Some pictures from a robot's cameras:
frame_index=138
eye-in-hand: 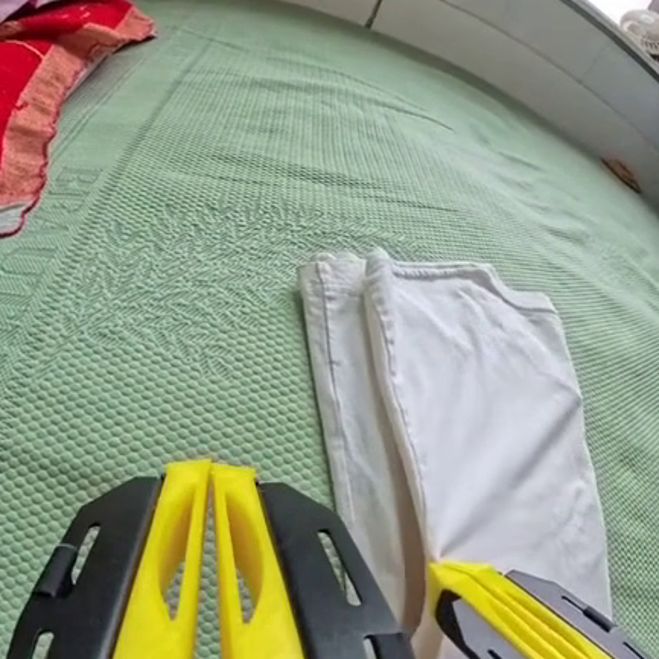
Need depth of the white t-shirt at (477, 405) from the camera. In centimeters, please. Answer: 35.7 cm
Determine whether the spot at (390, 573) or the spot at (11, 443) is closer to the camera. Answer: the spot at (11, 443)
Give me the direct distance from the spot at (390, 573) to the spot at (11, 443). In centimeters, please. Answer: 25.7 cm
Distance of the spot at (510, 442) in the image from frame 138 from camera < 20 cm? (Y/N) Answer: N
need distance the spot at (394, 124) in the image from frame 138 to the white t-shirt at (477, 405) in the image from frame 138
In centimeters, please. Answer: 51.5 cm
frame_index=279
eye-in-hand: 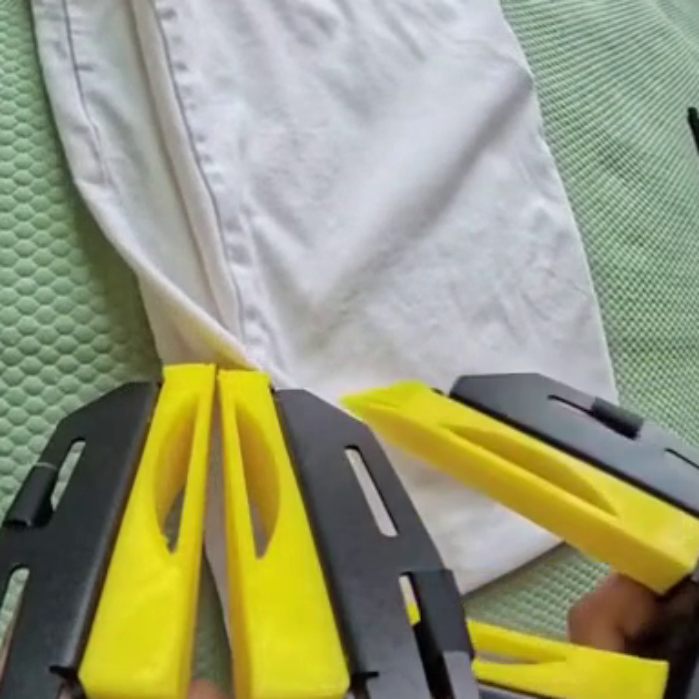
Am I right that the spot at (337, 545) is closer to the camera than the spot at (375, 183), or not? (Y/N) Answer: Y
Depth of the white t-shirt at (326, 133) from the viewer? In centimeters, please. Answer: 23.6 cm
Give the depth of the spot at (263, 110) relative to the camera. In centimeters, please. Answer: 22.0 cm
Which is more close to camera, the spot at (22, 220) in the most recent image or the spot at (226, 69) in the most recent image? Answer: the spot at (22, 220) in the most recent image
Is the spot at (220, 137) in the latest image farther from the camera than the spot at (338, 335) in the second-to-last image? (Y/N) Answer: N
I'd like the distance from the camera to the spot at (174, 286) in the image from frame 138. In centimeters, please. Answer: 32.4 cm
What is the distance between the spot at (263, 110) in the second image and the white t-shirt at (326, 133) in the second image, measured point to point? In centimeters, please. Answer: 3.3 cm
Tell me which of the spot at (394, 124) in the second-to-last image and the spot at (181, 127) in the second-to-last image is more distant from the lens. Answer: the spot at (394, 124) in the second-to-last image
